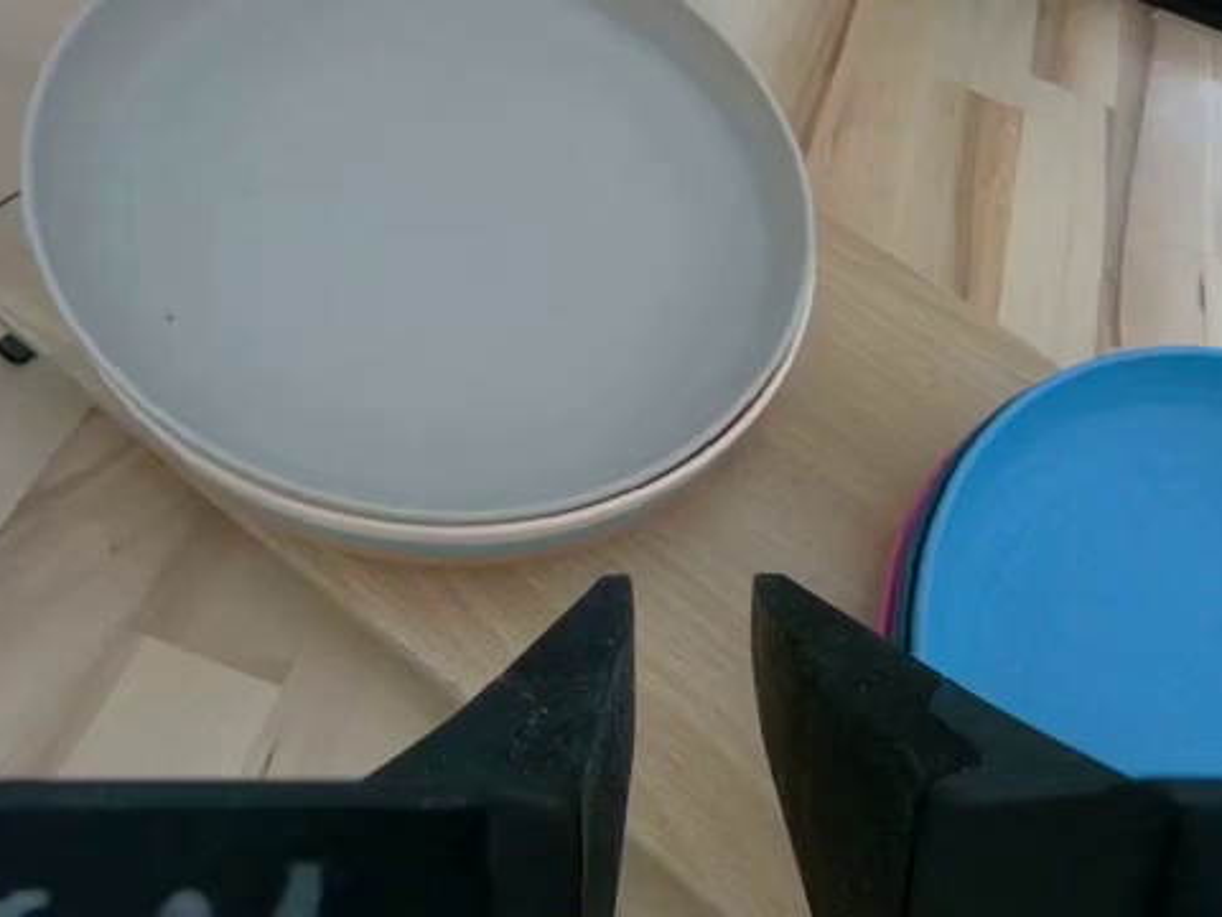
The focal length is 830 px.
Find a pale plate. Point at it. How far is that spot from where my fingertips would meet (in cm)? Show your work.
Where the fingertips would meet: at (708, 603), depth ≈ 10.9 cm
Pale plate: at (421, 227), depth ≈ 22.2 cm
Ahead = object depth - fingertip depth = 22.2 - 10.9 = 11.3 cm
Right of the fingertips ≈ -6.6 cm
Down from the fingertips ≈ -8.1 cm
Straight-line distance = √(ahead² + right² + down²) = √(11.3² + (-6.6)² + (-8.1)²) = 15.4 cm
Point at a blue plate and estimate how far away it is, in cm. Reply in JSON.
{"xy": [1179, 576], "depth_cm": 20.9}
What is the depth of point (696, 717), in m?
0.199
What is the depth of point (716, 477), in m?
0.227
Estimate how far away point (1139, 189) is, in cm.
37.6
